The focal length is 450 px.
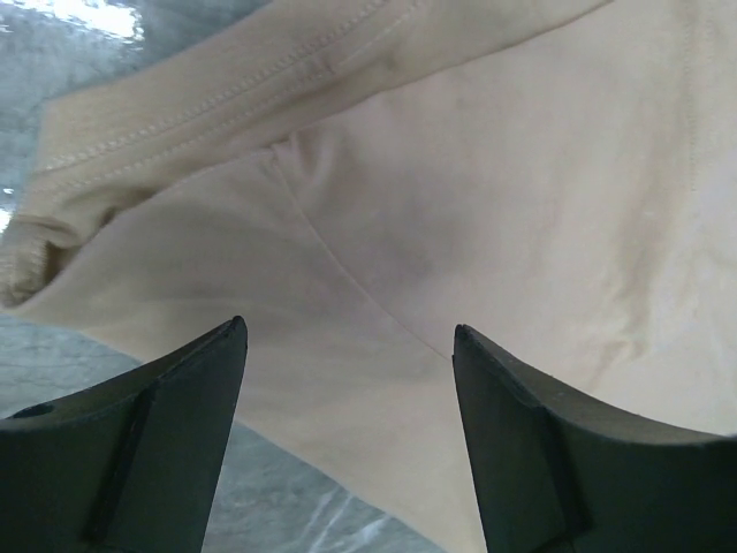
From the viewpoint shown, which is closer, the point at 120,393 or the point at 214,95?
the point at 120,393

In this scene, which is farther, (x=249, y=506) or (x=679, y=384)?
(x=679, y=384)

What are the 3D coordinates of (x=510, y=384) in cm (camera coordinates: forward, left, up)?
(9.4, -3.0, -2.2)

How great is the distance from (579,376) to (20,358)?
263 millimetres

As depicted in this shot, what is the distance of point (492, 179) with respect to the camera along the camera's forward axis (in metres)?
0.18

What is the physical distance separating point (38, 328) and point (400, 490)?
0.19m

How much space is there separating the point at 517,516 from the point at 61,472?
0.257 ft

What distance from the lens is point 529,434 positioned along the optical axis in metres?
0.08

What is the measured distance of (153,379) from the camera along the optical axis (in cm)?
9.3

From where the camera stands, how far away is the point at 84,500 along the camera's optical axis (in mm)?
66

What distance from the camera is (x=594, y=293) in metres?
0.23

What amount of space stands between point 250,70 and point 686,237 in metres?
0.23

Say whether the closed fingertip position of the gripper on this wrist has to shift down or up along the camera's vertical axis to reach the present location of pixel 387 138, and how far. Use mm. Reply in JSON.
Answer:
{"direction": "up", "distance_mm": 68}

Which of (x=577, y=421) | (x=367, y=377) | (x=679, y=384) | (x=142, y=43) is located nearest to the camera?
(x=577, y=421)

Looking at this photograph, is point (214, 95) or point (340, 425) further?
point (340, 425)

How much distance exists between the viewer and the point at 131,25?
0.12 m

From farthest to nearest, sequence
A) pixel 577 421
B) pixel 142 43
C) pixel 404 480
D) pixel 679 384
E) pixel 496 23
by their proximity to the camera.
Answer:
pixel 679 384, pixel 404 480, pixel 496 23, pixel 142 43, pixel 577 421

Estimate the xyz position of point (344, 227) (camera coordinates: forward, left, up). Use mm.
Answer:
(171, 8, 20)

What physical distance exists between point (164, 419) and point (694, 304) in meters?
0.29

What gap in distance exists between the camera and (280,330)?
18.1 centimetres

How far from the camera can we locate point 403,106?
15.9 cm

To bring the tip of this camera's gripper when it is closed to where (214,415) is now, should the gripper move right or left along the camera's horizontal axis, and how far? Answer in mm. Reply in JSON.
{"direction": "left", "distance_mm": 35}

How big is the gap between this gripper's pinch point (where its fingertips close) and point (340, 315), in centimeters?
3.8

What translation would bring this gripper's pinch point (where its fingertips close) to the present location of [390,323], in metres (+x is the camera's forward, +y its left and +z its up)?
(0.048, -0.016, -0.001)

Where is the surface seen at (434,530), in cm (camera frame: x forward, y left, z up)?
(27.6, -4.2, -15.5)

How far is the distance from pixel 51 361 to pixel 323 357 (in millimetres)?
100

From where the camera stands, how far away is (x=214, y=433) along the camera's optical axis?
12.0cm
